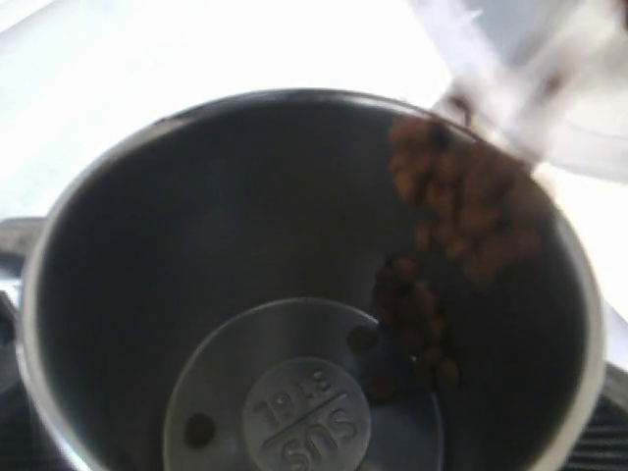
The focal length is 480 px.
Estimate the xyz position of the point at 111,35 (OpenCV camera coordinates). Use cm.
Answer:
(-24.9, -22.0, 60.4)

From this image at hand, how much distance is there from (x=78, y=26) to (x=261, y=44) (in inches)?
9.10

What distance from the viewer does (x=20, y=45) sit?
0.605 meters

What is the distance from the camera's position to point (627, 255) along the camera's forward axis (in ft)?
1.432

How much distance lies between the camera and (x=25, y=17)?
2.013 ft

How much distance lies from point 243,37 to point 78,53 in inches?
8.07

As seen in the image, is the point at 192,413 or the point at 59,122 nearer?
the point at 192,413

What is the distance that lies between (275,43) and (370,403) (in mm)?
574

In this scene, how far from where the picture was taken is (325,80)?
577 millimetres

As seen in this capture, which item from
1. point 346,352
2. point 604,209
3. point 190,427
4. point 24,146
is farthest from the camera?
point 24,146

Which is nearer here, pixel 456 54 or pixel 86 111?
pixel 456 54

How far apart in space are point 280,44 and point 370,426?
57.9 cm

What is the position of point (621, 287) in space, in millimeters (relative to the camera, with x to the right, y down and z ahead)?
(312, 75, 492)

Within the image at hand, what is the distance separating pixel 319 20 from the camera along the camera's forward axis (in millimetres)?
589

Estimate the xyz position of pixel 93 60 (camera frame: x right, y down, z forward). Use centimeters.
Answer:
(-26.9, -18.8, 59.9)

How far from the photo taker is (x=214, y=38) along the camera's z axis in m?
0.595

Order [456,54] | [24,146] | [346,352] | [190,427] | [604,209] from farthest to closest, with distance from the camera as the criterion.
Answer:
[24,146] → [604,209] → [456,54] → [346,352] → [190,427]

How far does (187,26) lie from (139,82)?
9.2 cm

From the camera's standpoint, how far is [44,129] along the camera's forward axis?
0.584 metres

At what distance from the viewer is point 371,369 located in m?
0.078

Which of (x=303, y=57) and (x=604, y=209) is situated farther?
(x=303, y=57)

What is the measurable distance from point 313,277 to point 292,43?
52.1cm

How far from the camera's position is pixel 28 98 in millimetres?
591
